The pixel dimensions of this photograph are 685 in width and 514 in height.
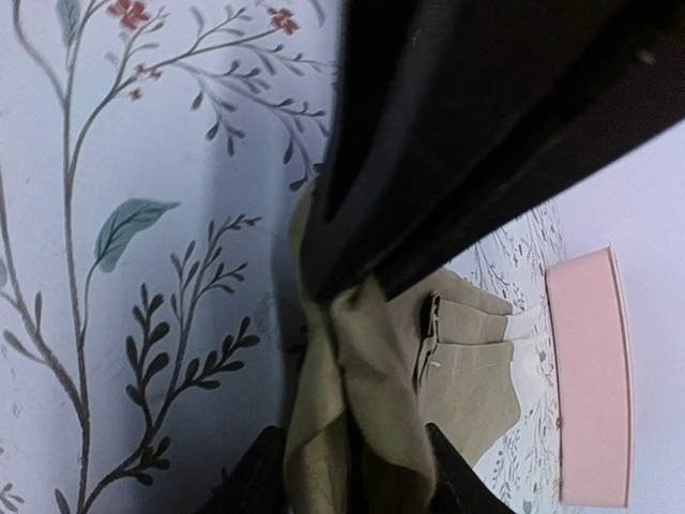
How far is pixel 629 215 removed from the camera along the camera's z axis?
1.534 feet

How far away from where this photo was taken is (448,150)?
0.139 ft

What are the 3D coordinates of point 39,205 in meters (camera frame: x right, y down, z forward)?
(-0.072, -0.012, 0.065)

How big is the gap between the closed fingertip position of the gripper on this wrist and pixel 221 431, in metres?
0.035

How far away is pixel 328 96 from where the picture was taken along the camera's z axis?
6.09 inches

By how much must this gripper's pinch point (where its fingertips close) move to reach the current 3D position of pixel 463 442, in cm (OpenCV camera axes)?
(5.8, 4.1, 6.5)

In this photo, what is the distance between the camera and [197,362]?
3.41 inches

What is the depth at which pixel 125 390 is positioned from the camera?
71 mm

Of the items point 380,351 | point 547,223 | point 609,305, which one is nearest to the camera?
point 380,351

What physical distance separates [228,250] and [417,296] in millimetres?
82

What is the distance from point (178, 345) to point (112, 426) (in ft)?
0.089

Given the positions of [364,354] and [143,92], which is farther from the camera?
[143,92]

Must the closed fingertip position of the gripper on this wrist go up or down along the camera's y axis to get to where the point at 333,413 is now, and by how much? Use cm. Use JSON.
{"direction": "up", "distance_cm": 2.2}

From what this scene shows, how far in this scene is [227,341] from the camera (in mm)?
95

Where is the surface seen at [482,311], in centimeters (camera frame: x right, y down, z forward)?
(7.8, 3.2, 19.4)

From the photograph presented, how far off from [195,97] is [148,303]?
0.067 metres

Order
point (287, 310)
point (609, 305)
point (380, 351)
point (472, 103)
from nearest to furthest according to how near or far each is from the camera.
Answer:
point (472, 103), point (380, 351), point (287, 310), point (609, 305)

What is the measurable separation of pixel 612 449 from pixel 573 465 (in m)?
0.050

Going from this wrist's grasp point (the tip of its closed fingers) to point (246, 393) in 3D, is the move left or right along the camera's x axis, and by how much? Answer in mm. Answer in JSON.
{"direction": "left", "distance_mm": 29}

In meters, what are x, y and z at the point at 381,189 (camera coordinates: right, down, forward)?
(0.005, -0.009, 0.049)

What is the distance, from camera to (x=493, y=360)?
197mm

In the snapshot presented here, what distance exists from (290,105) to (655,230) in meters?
0.598

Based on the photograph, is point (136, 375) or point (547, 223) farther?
point (547, 223)

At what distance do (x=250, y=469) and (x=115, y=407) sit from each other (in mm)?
35

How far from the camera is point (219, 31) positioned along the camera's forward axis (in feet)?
0.383

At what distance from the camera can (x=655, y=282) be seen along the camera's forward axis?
42.6cm

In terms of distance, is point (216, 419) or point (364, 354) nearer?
point (364, 354)
